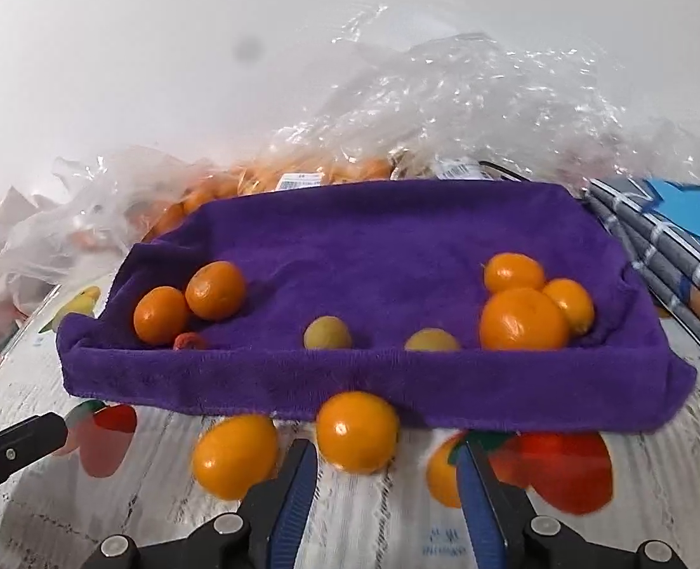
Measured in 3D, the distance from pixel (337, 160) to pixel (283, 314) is 8 in.
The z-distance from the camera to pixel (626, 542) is 4 in.
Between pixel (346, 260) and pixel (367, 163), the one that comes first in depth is pixel (346, 260).
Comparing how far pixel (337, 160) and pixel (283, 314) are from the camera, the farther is pixel (337, 160).
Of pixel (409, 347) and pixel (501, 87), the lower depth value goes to pixel (409, 347).
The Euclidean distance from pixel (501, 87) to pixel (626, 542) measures 16 in.
